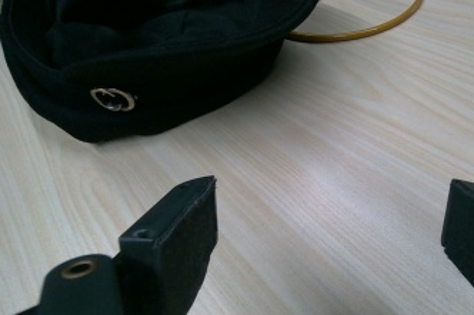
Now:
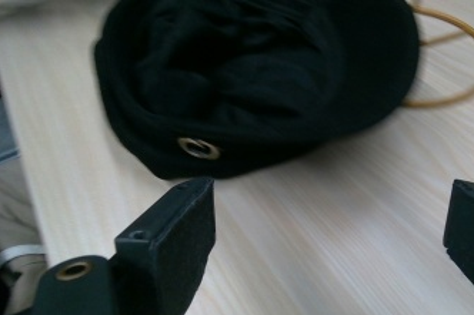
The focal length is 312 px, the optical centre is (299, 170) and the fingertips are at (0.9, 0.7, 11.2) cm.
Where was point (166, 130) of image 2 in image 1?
[75, 83]
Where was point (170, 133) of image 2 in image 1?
[80, 86]
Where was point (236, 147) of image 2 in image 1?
[150, 90]
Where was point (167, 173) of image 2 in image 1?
[91, 136]
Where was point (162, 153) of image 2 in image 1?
[78, 113]
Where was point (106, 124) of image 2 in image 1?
[23, 99]
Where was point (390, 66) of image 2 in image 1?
out of view
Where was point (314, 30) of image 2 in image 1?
out of view
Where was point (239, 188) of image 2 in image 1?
[168, 140]
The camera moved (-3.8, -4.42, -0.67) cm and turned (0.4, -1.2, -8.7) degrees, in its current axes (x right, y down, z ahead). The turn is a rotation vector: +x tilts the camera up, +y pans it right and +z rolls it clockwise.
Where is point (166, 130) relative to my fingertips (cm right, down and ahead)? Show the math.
In image 1: (75, 83)
Lens distortion: small
With the camera's turn undone = (75, 83) rotated by (-0.4, 1.2, 8.7) degrees = (100, 55)
Shift in y = 55 - 130 = -75 px
Pixels from centre = 55 - 170 = -115 px
Depth = (focal length * move down - pixels from centre * move ahead) / shift = (312 * (-4.42) - (-115) * (-0.67)) / (-75) = (-1379.04 - 77.05) / (-75) = -1456.09 / (-75) = 19.4 cm
Right of the camera = (x - centre x) * depth / focal length = (166 - 299) * 19.4 / 312 = -8.3 cm
Down from the camera = (y - centre y) * depth / focal length = (130 - 170) * 19.4 / 312 = -2.5 cm
From the fingertips = (right, down, depth) - fingertips = (-8.3, -2.5, 19.4) - (0.9, 0.7, 11.2) = (-9.2, -3.2, 8.2) cm
Is that point where the fingertips would close? no
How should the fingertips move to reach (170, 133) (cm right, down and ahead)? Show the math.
In image 1: (80, 86)
Lens distortion: small
With the camera's turn undone = (80, 86) rotated by (-0.4, 1.2, 8.7) degrees = (105, 58)
Shift in y = 58 - 133 = -75 px
Pixels from centre = 58 - 170 = -112 px
Depth = (focal length * move down - pixels from centre * move ahead) / shift = (312 * (-4.42) - (-112) * (-0.67)) / (-75) = (-1379.04 - 75.04) / (-75) = -1454.08 / (-75) = 19.4 cm
Right of the camera = (x - centre x) * depth / focal length = (170 - 299) * 19.4 / 312 = -8.0 cm
Down from the camera = (y - centre y) * depth / focal length = (133 - 170) * 19.4 / 312 = -2.3 cm
From the fingertips = (right, down, depth) - fingertips = (-8.0, -2.3, 19.4) - (0.9, 0.7, 11.2) = (-8.9, -3.0, 8.2) cm
Is that point where the fingertips would close? no
